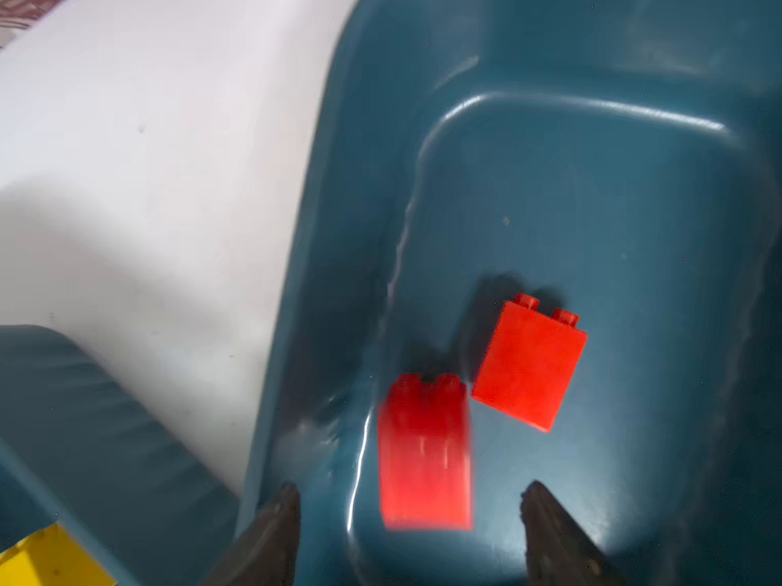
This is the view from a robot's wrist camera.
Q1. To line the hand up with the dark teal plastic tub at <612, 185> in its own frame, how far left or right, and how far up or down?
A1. 82 mm right, 64 mm up

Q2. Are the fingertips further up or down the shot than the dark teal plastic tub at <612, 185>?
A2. down

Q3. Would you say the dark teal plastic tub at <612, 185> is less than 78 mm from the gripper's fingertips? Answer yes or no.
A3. no

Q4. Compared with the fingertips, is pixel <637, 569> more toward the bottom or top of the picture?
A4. bottom

